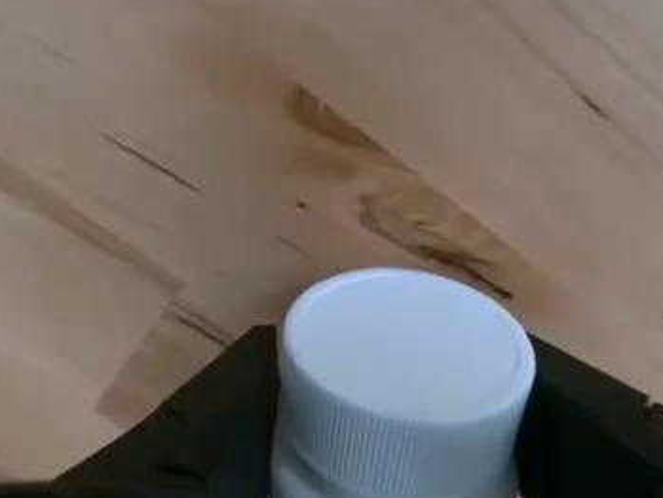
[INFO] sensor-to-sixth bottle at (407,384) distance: 0.08 metres
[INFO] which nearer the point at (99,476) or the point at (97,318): the point at (99,476)
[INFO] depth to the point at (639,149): 0.09 metres
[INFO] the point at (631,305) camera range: 0.10 metres
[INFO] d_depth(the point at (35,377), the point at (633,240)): 0.04 metres
